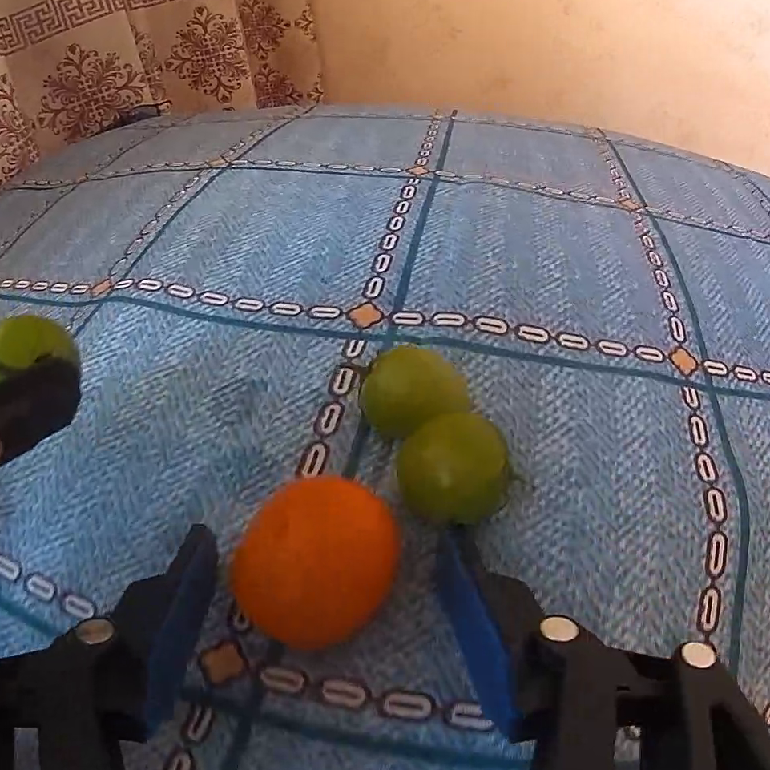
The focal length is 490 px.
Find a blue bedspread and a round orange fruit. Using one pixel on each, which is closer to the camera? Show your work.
Blue bedspread: at (721, 388), depth ≈ 13.8 cm
Round orange fruit: at (316, 558), depth ≈ 10.0 cm
Depths: 10.0 < 13.8
Answer: round orange fruit
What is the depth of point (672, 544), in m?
0.111
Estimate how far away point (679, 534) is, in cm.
11.2
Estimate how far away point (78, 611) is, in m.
0.123
